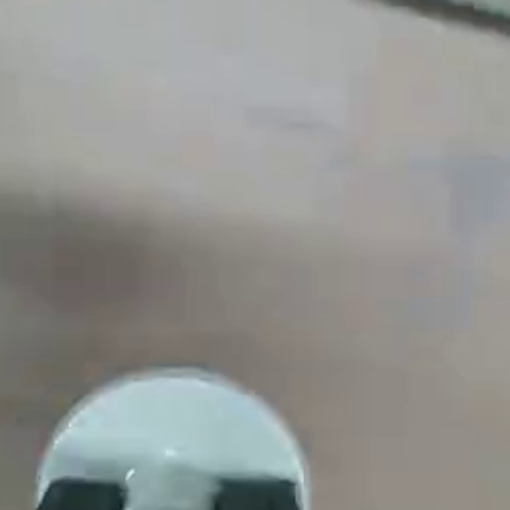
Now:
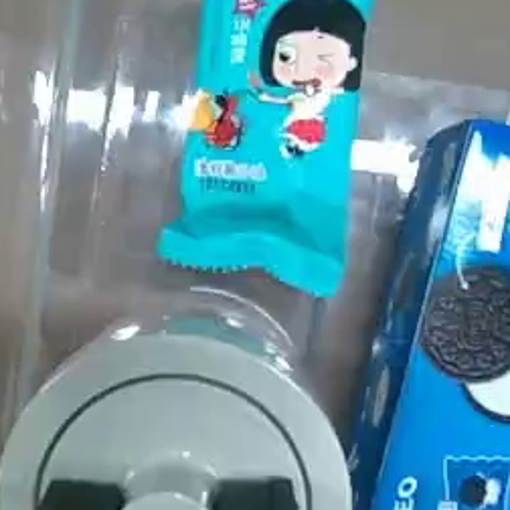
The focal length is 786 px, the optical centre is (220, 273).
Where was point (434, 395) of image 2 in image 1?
out of view
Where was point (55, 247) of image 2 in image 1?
out of view
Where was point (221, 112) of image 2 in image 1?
out of view
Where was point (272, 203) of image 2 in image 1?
out of view
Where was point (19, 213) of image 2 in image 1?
out of view
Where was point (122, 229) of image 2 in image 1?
out of view
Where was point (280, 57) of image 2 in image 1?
out of view
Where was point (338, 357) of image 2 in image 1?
out of view
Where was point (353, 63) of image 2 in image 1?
out of view
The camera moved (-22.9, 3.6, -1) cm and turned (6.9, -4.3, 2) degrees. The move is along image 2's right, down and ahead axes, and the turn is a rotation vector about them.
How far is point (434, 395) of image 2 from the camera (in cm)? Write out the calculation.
Match in image 1: out of view, so can't triangulate
Depth by eye ~ 26.2 cm
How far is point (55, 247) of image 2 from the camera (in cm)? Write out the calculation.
Match in image 1: out of view, so can't triangulate
Depth by eye ~ 33.8 cm
